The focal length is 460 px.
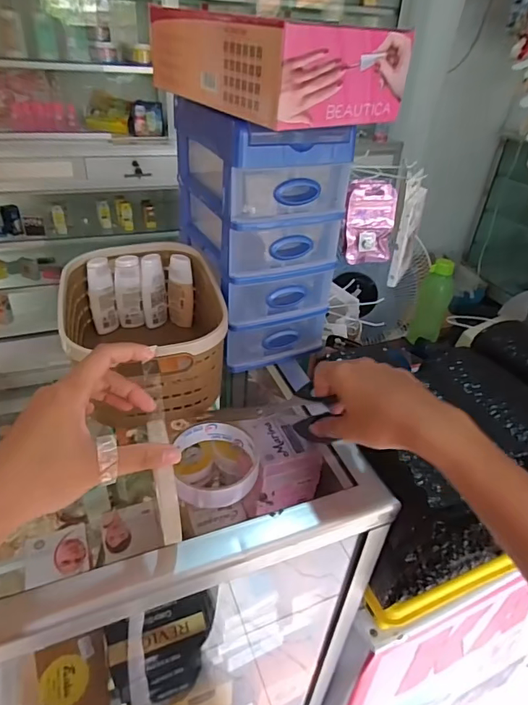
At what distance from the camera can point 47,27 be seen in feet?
4.797

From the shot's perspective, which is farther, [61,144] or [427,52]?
[427,52]

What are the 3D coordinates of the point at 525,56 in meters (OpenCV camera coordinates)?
(0.500, -0.565, 0.869)

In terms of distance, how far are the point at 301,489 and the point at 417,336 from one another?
58.4cm

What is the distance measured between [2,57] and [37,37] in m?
0.140

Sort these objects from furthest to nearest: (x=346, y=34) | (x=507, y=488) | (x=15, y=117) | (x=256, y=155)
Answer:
1. (x=15, y=117)
2. (x=256, y=155)
3. (x=346, y=34)
4. (x=507, y=488)

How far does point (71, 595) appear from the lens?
33.0cm

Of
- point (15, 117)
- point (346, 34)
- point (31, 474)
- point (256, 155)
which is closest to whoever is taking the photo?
point (31, 474)

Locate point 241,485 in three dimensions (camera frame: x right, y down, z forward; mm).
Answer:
(-20, 118, 405)

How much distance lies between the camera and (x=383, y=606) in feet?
1.597

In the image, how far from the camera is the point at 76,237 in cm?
169.5

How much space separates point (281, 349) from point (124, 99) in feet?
5.311

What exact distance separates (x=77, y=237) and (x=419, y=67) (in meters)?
1.593

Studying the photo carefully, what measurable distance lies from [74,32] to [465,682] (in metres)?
2.087

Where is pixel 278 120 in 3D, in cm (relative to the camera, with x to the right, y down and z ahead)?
(1.1, -17.3, 33.9)

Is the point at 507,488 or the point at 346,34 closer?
the point at 507,488

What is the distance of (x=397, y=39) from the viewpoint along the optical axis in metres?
0.362

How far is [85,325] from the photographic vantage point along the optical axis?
551mm

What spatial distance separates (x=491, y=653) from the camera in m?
0.808

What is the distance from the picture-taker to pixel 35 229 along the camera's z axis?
1.625m

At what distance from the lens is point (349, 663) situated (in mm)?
614

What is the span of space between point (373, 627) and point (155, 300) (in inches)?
18.61
